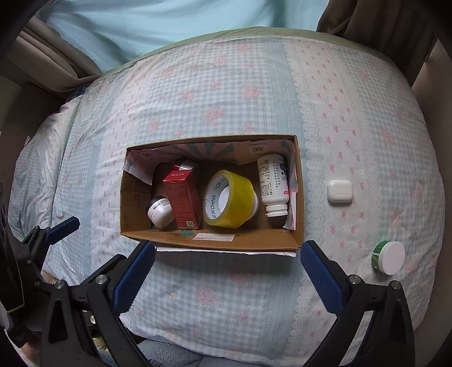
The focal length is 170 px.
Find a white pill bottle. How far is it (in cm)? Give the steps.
Location: (274, 183)
Edge pixels: (270, 154), (277, 216)
Apparent span = √((277 - 270)² + (216 - 154)²) = 62 px
True span ≈ 10.6 cm
Distance from the camera = focal length · true span / apparent span = 170 · 10.6 / 62 = 29.1 cm
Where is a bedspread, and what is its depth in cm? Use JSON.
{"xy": [226, 98], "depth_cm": 37.3}
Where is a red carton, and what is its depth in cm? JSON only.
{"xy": [182, 197], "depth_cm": 28.8}
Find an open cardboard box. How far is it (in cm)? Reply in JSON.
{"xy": [254, 240], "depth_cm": 25.7}
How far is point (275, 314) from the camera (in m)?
0.281
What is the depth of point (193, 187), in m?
0.305
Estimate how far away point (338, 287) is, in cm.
6.1
